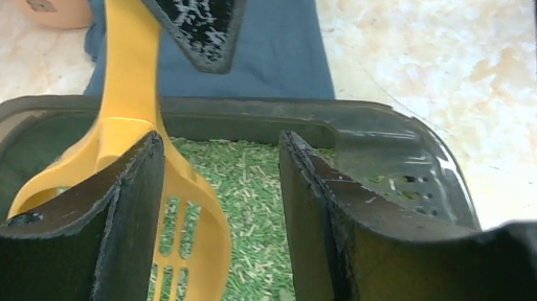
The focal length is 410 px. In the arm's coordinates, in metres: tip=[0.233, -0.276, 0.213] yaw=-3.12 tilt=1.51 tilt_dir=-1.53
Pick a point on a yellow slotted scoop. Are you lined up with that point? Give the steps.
Yellow slotted scoop: at (191, 256)
Going straight down, the gripper lands at: (292, 268)
Gap right in the picture ≈ -0.038 m
Gap up in the picture ≈ -0.017 m, after correcting for the viewing angle (in raw pixels, the point is above the landing spot)
Picture right, in the arm's axes = (cos(yaw), sin(yaw)) = (cos(-3.12), sin(-3.12)) = (-1.000, -0.022)
Picture up, in the arm's axes = (-sin(yaw), cos(yaw)) = (0.022, -1.000)
Move = gap right * picture right + gap up * picture up = -0.038 * (-1.000, -0.022) + (-0.017) * (0.022, -1.000) = (0.038, 0.018) m
Target = tip + move = (0.233, -0.276) + (0.038, 0.018) = (0.271, -0.258) m
Length of the move = sqrt(0.038^2 + 0.018^2) = 0.042 m
Lined up (within 0.02 m)? 0.042 >= 0.02, so no
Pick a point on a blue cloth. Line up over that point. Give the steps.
Blue cloth: at (280, 63)
Going straight down, the gripper lands at: (292, 268)
Gap right in the picture ≈ 0.009 m, after correcting for the viewing angle (in raw pixels, the point is left of the landing spot)
Gap up in the picture ≈ 0.174 m
Picture right, in the arm's axes = (cos(yaw), sin(yaw)) = (cos(-3.12), sin(-3.12)) = (-1.000, -0.022)
Picture up, in the arm's axes = (-sin(yaw), cos(yaw)) = (0.022, -1.000)
Move = gap right * picture right + gap up * picture up = 0.009 * (-1.000, -0.022) + 0.174 * (0.022, -1.000) = (-0.005, -0.174) m
Target = tip + move = (0.233, -0.276) + (-0.005, -0.174) = (0.228, -0.450) m
Length of the move = sqrt((-0.005)^2 + (-0.174)^2) = 0.174 m
Already lined up (within 0.02 m)? 0.174 >= 0.02, so no
